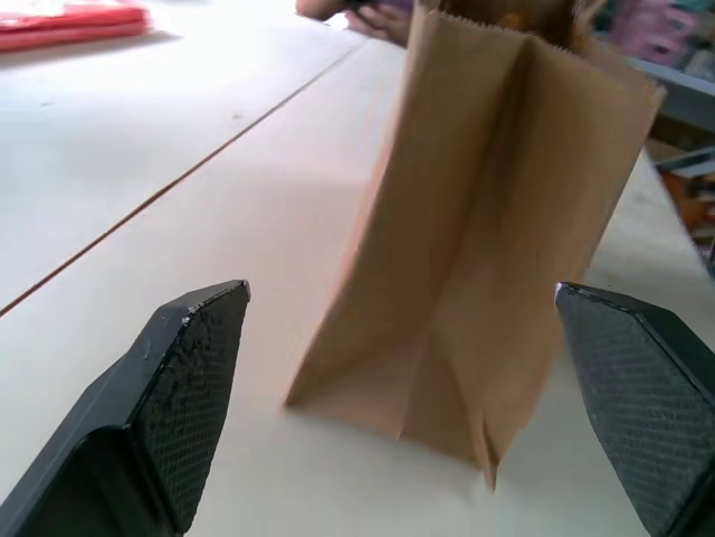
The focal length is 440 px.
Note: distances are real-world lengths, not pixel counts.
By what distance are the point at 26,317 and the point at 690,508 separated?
0.224m

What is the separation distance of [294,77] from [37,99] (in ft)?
0.746

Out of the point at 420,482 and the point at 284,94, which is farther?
the point at 284,94

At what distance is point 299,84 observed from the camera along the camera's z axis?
43.7cm

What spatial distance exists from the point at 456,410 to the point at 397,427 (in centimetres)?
2.6

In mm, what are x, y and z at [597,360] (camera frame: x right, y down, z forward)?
(47, 18, 85)

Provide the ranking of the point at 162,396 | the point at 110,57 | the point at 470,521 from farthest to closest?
the point at 110,57 > the point at 470,521 > the point at 162,396

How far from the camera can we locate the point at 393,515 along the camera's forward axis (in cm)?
15.3

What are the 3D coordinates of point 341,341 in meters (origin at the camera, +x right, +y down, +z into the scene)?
(-0.006, 0.028, 0.170)

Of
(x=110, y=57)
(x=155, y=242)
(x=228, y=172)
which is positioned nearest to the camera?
(x=155, y=242)

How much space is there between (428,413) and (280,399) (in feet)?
0.199

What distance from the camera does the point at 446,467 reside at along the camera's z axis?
0.553ft

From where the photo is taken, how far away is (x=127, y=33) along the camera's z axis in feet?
1.444

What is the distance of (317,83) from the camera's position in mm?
450

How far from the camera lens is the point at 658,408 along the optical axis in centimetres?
6.6

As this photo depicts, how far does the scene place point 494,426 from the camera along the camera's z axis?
17.1cm

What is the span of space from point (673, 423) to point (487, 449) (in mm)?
119

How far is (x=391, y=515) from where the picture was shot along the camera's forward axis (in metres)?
0.153

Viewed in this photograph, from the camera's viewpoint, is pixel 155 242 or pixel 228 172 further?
pixel 228 172

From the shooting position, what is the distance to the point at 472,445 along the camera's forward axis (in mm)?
176

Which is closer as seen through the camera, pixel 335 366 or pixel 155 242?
pixel 335 366

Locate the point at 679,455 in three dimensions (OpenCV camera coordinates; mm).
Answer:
(46, 27, 62)

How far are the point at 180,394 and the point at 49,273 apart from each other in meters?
0.180
